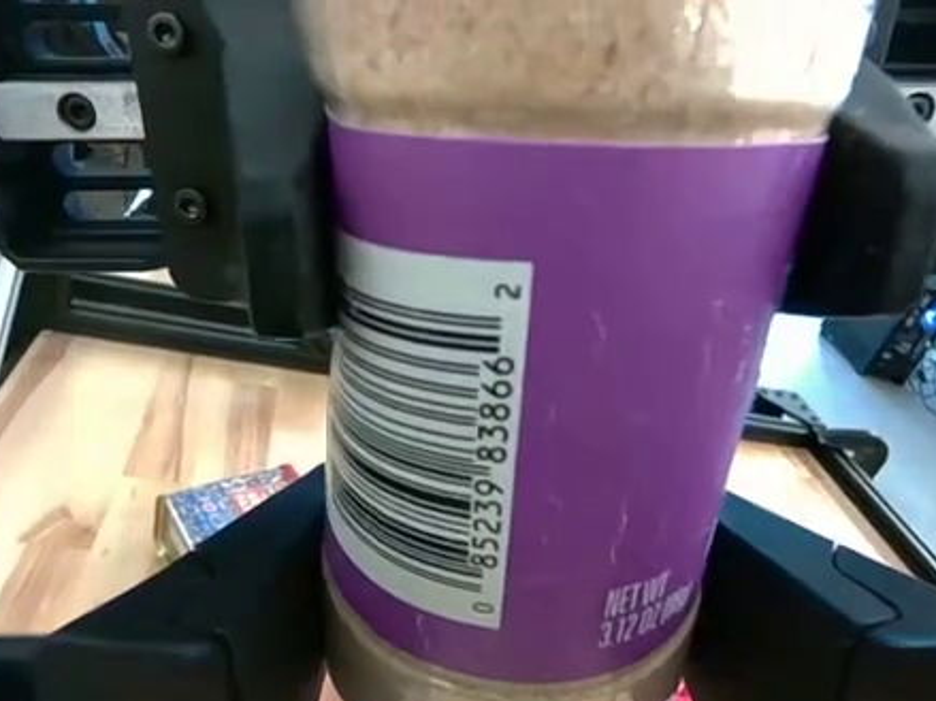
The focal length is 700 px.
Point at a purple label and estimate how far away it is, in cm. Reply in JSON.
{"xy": [632, 237], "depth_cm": 4.7}
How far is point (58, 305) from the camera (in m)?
0.547
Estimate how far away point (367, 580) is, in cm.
7.0
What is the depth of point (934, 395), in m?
3.153
